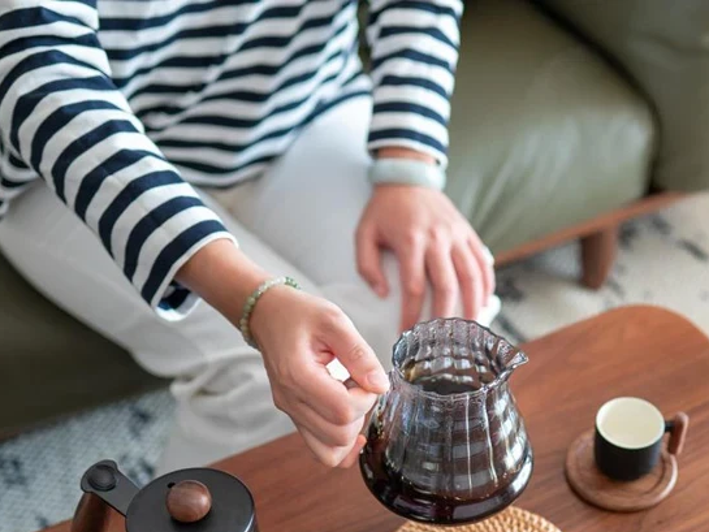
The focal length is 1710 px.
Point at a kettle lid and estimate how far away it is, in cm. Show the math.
Location: (190, 517)
Opposite edges: (125, 528), (254, 506)
Size in pixels = √((254 − 125)² + (528 − 506)²) = 131 px
True size ≈ 9.4 cm
Depth = focal length × true size / size in pixels = 1710 × 9.4 / 131 = 122.7 cm
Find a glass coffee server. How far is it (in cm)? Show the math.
Location: (449, 425)
Opposite edges: (439, 524), (459, 321)
Size in pixels = √((459 − 439)² + (524 − 321)²) = 204 px
True size ≈ 15.9 cm
Depth = focal length × true size / size in pixels = 1710 × 15.9 / 204 = 133.3 cm
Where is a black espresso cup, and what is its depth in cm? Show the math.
Location: (634, 437)
Opposite edges: (593, 453), (686, 418)
Size in pixels = √((686 − 593)² + (453 − 418)²) = 99 px
True size ≈ 8.5 cm
Depth = focal length × true size / size in pixels = 1710 × 8.5 / 99 = 146.8 cm
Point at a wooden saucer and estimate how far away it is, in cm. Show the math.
Location: (613, 488)
Opposite edges: (565, 468), (673, 489)
Size in pixels = √((673 − 565)² + (489 − 468)²) = 110 px
True size ≈ 9.4 cm
Depth = focal length × true size / size in pixels = 1710 × 9.4 / 110 = 146.1 cm
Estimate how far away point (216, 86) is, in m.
1.62
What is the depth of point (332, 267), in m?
1.67
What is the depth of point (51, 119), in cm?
144.0
